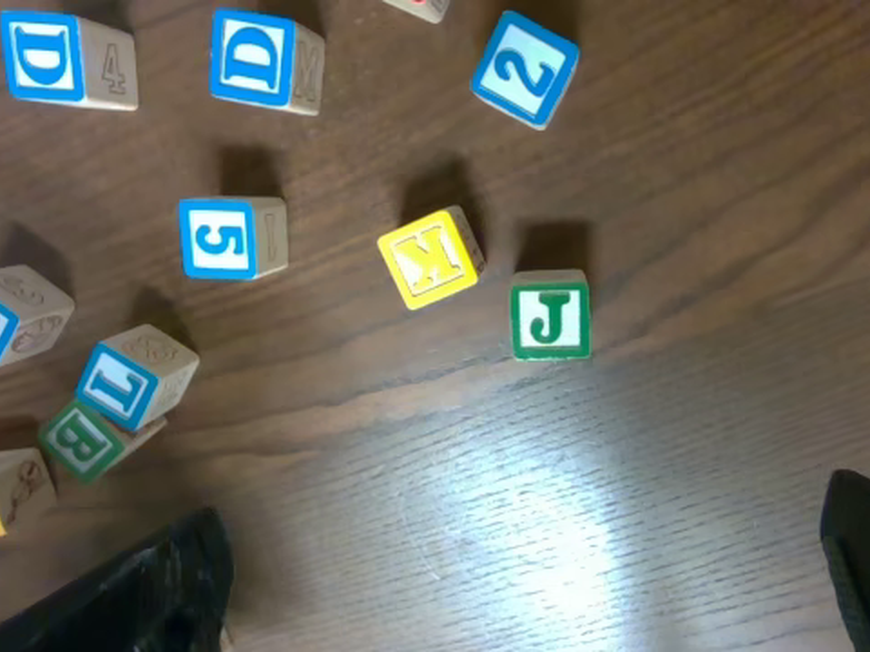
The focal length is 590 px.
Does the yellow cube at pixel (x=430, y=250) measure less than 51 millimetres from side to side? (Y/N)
Y.

